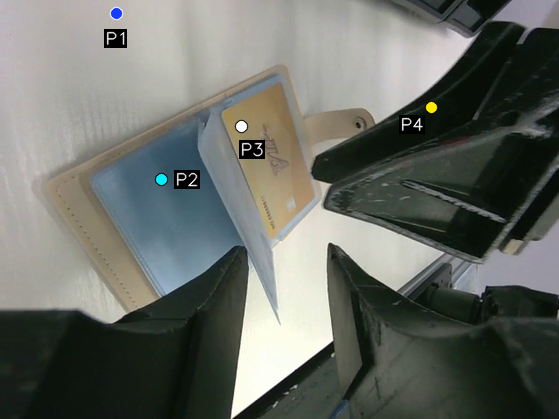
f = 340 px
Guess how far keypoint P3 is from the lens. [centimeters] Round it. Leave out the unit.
20
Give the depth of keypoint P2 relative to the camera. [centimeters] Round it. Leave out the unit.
16
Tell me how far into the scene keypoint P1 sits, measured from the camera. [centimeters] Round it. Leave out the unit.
14
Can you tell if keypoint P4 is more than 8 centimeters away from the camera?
yes
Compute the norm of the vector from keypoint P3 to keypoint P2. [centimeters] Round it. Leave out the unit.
6
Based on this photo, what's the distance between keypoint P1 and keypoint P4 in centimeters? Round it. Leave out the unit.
15
